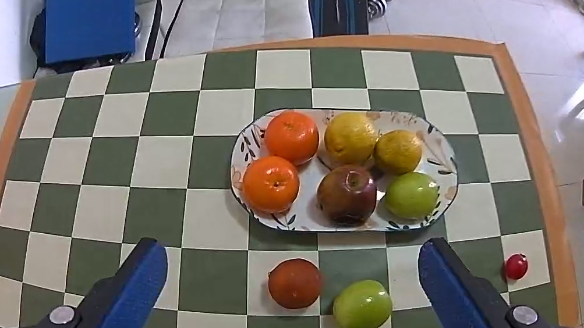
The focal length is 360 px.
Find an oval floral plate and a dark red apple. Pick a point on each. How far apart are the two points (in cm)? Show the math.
Oval floral plate: at (438, 163), depth ≈ 43.5 cm
Dark red apple: at (347, 189), depth ≈ 36.9 cm
Gap in the image plane ≈ 13.4 cm
Depth gap = 43.5 - 36.9 = 6.6 cm
Distance = sqrt(gap in the image plane^2 + depth gap^2) = sqrt(13.4^2 + 6.6^2) = 14.9 cm
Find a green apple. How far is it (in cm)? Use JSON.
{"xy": [364, 305], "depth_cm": 32.4}
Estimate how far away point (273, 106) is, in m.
0.50
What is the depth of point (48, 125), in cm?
48.7
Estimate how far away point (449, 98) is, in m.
0.50
